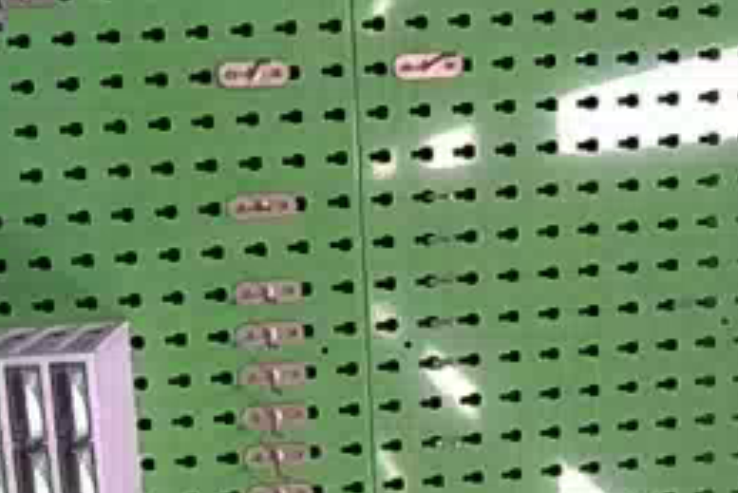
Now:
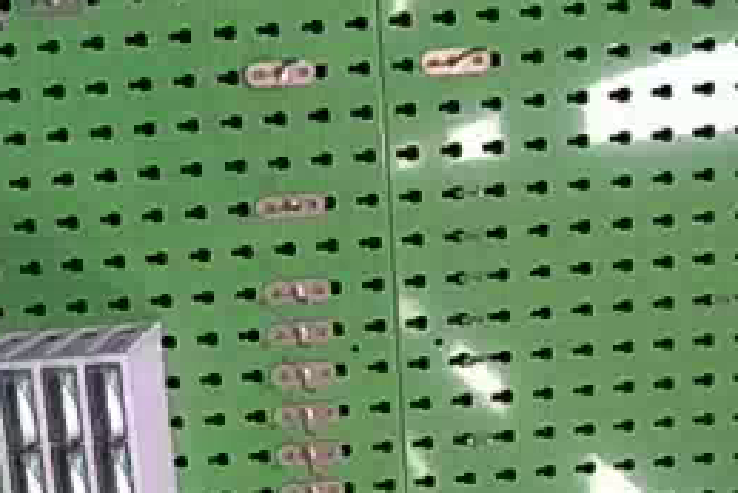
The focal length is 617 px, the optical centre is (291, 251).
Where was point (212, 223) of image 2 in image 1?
[182, 223]
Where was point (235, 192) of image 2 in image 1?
[206, 192]
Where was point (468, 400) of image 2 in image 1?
[437, 402]
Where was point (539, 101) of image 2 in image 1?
[510, 107]
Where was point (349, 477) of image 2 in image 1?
[317, 479]
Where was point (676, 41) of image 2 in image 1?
[642, 51]
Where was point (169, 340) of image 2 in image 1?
[137, 340]
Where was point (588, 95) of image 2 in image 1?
[557, 102]
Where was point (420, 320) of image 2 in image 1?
[390, 323]
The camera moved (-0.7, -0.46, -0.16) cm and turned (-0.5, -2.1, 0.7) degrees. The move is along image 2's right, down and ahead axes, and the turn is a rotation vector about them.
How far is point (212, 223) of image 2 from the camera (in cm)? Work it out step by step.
Match in image 1: (182, 223)
Lens distortion: small
With the camera's turn undone = (182, 223) rotated by (0.5, 2.1, -0.7) degrees = (205, 219)
Parallax in x = 205 − 212 = -7 px, too small to triangulate
Depth by eye ≈ 71.5 cm
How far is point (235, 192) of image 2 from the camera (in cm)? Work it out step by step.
Match in image 1: (206, 192)
Lens distortion: small
With the camera's turn undone = (206, 192) rotated by (0.5, 2.1, -0.7) degrees = (228, 188)
Parallax in x = 228 − 235 = -7 px, too small to triangulate
Depth by eye ≈ 71.2 cm
